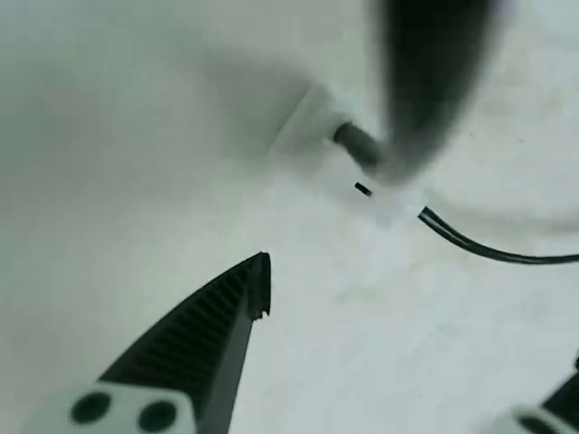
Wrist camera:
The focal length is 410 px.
How far away from the viewer does the surface at [480, 84] sit in centimeters? Answer: 15.0cm
Range to the surface at [323, 44] in centimeters? Answer: 13.9cm
Under 9cm from the camera, the surface at [311, 357]? (Y/N) Answer: N
